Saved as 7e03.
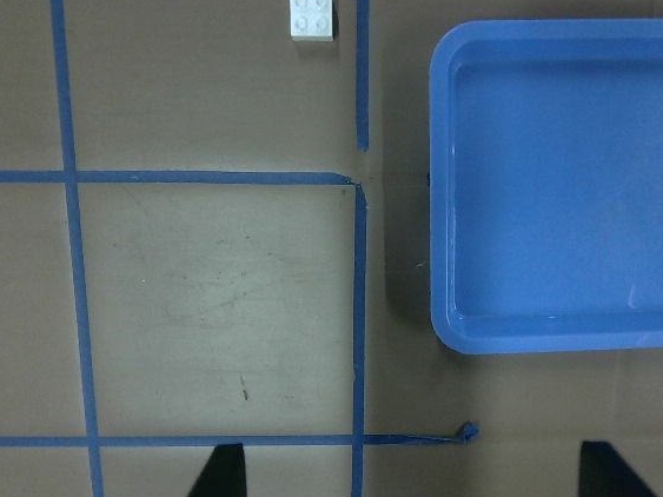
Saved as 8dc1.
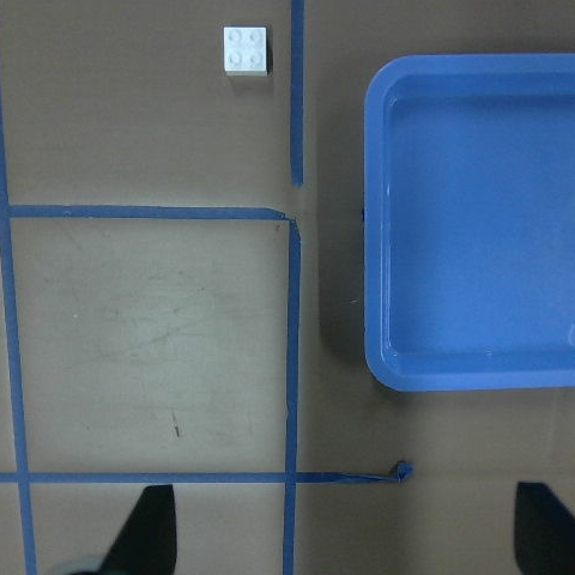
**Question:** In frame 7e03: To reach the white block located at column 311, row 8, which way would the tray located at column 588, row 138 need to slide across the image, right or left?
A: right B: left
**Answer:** B: left

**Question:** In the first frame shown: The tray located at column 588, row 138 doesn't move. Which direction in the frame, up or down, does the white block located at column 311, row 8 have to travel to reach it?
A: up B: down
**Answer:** B: down

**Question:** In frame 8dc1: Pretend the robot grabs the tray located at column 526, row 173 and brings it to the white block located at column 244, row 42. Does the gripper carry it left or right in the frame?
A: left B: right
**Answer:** A: left

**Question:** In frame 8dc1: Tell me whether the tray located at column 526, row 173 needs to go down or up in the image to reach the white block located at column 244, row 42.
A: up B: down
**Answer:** A: up

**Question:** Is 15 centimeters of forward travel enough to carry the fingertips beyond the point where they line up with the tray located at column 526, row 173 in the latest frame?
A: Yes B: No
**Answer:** B: No

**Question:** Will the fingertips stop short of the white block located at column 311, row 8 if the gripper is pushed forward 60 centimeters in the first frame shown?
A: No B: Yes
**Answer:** A: No

